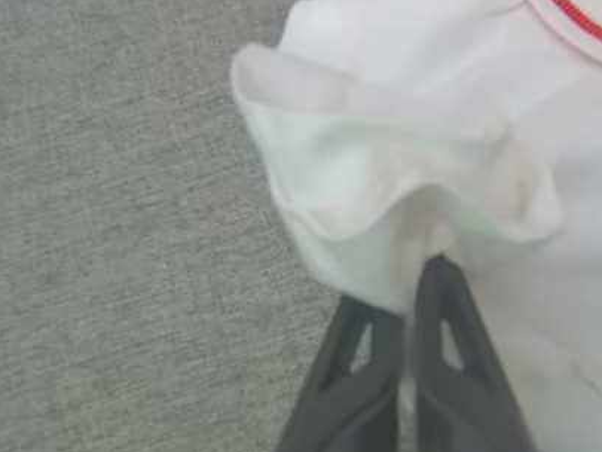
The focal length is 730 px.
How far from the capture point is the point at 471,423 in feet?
0.241

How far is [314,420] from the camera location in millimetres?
76

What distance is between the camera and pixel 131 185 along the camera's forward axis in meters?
0.190

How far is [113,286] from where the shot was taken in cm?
18.3

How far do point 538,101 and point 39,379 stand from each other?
130 mm

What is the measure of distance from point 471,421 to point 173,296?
115mm

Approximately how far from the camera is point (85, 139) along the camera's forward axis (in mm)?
197

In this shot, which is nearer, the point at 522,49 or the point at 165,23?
the point at 522,49

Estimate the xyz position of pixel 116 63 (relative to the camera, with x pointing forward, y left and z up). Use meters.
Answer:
(0.203, 0.048, 0.043)

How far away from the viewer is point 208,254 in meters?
0.179

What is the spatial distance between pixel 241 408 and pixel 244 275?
0.099ft

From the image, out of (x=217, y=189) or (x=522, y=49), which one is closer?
(x=522, y=49)

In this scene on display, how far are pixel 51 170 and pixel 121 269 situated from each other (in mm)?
34

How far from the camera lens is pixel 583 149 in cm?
12.6

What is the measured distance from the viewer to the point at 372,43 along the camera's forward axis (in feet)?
0.472

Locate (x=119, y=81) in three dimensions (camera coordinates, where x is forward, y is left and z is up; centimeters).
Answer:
(20.1, 4.7, 3.8)

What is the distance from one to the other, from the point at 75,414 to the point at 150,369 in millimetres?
20

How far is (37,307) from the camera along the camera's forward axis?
186mm

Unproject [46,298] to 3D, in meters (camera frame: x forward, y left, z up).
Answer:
(0.186, 0.060, -0.017)

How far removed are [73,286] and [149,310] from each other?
0.020 m
